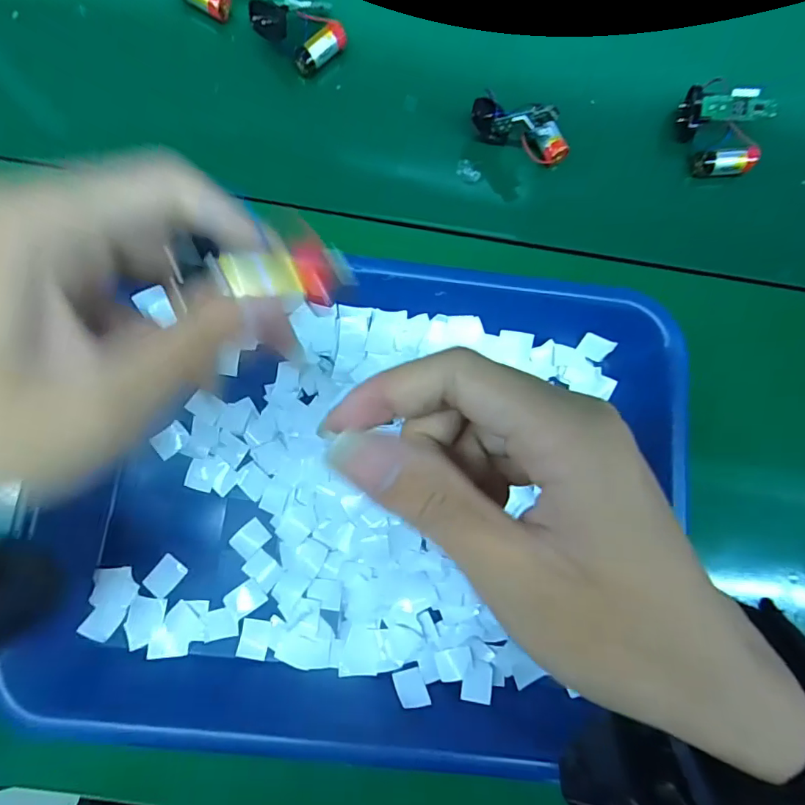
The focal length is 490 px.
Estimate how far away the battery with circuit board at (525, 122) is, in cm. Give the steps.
Edges: (472, 124), (565, 138)
Real size ≈ 5.9 cm
Size in pixels = √((565 − 472)² + (138 − 124)²) = 94 px
Depth = focal length × real size / size in pixels = 490 × 5.9 / 94 = 30.8 cm
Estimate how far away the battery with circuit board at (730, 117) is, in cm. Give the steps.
Edges: (675, 115), (776, 115)
Real size ≈ 6.7 cm
Size in pixels = 776 − 675 = 101 px
Depth = focal length × real size / size in pixels = 490 × 6.7 / 101 = 32.5 cm
